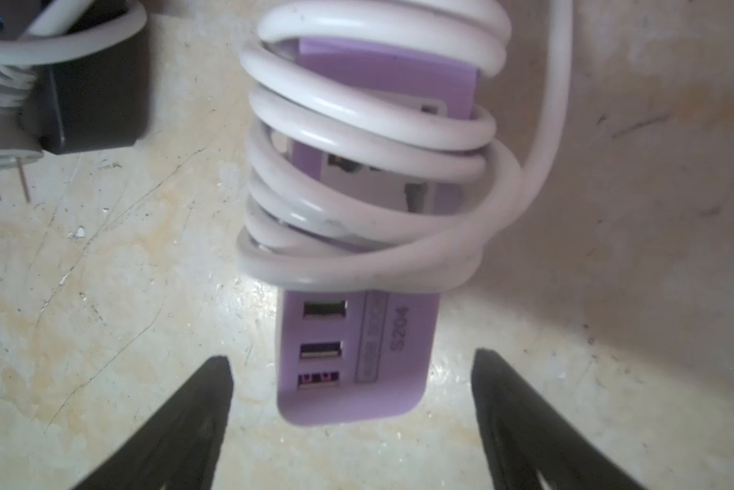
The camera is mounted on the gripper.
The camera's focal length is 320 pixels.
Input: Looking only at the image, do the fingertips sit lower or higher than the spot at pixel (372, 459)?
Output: The fingertips are higher in the image.
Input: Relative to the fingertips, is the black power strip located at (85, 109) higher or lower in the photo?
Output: The black power strip located at (85, 109) is higher in the photo.
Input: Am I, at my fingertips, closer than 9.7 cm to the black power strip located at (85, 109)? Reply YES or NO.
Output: NO
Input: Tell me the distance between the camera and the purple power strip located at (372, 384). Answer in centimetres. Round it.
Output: The distance between the lens and the purple power strip located at (372, 384) is 10 cm.
